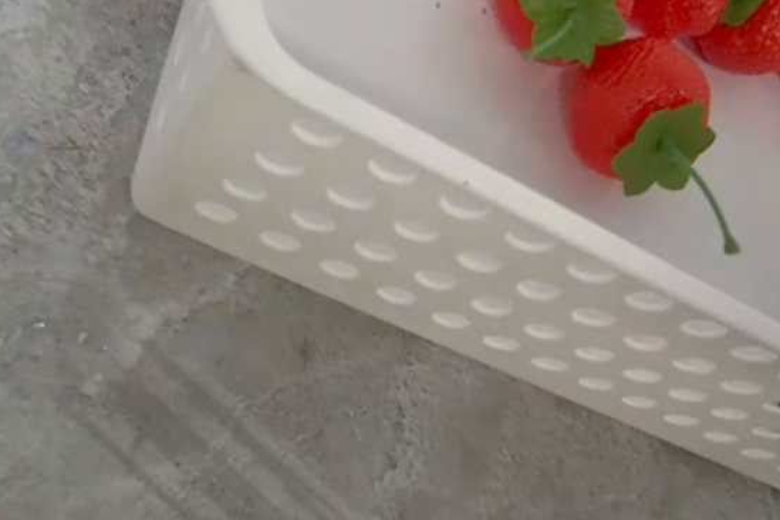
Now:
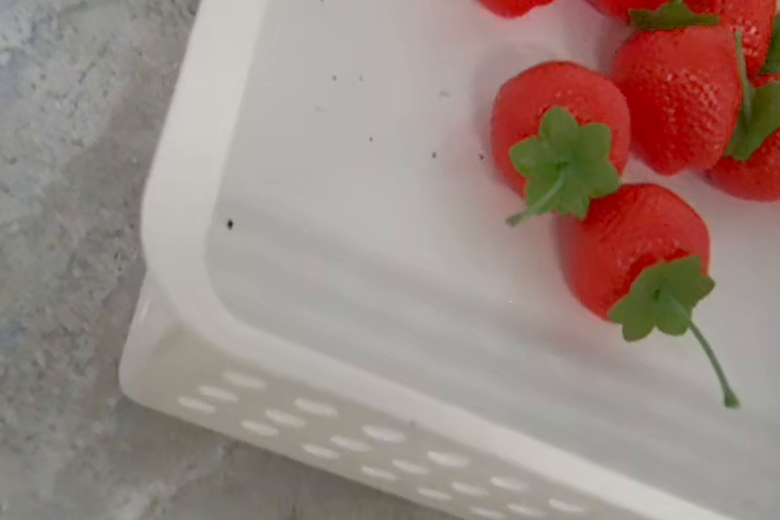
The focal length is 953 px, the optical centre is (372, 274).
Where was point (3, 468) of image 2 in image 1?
[13, 275]
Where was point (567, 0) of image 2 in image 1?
out of view
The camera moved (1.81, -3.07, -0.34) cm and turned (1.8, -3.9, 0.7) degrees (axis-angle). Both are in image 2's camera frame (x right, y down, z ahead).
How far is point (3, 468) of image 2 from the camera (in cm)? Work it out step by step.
Match in image 1: (13, 275)
Lens distortion: small, but non-square pixels can throw off triangulation
Estimated depth ≈ 19.9 cm
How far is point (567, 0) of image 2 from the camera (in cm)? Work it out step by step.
Match in image 1: out of view, so can't triangulate
Estimated depth ≈ 31.0 cm
